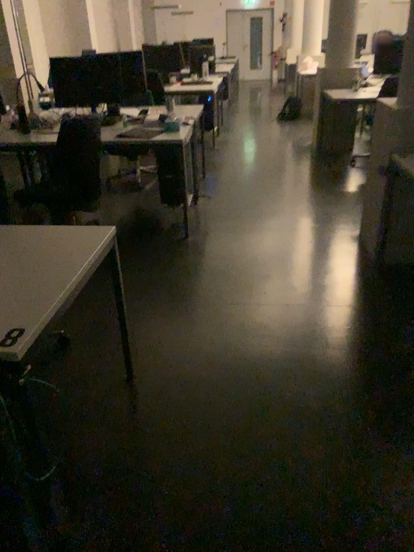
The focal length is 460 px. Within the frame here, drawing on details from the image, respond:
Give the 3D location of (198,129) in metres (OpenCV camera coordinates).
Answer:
(-0.07, -1.20, 3.92)

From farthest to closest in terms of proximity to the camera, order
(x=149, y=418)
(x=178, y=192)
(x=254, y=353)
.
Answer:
(x=178, y=192)
(x=254, y=353)
(x=149, y=418)

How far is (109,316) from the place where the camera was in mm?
2557

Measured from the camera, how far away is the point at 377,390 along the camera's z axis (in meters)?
1.96

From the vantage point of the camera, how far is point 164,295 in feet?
8.99

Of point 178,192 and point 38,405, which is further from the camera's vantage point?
point 178,192

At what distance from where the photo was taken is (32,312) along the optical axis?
1237 millimetres

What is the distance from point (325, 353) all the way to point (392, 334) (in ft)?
1.28

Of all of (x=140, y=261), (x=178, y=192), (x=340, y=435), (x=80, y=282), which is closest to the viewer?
(x=80, y=282)

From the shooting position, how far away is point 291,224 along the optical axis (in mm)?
3643

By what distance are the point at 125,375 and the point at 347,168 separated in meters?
3.59

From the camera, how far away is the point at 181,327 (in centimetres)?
243

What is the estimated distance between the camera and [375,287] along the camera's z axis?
2.72m

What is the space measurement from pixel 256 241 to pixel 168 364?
1.48 meters

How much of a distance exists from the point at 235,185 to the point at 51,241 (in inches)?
122

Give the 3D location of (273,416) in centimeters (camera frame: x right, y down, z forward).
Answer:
(27, 59, 185)

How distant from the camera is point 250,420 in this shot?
72.2 inches

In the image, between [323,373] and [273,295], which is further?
[273,295]

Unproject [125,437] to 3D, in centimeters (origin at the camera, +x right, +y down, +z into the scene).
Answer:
(-31, 65, 178)

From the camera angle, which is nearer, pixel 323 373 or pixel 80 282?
pixel 80 282

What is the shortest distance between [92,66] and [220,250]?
1.85 m

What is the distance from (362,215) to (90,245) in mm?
2711

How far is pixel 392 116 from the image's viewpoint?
2.70 m
